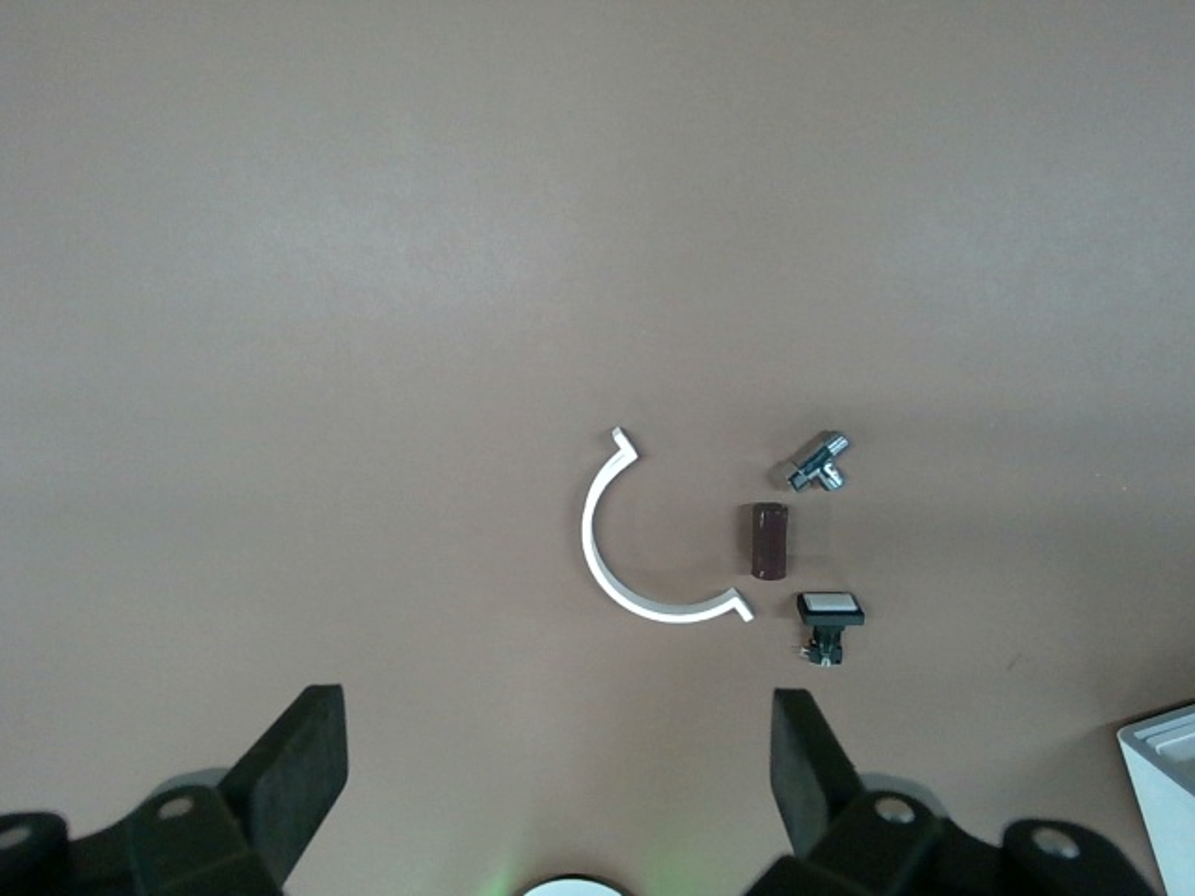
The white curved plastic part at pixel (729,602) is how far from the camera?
~623 millimetres.
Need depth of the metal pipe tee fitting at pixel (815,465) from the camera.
~600 millimetres.
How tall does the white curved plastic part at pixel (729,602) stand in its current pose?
~23 millimetres.
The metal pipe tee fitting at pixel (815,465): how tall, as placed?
~16 millimetres.
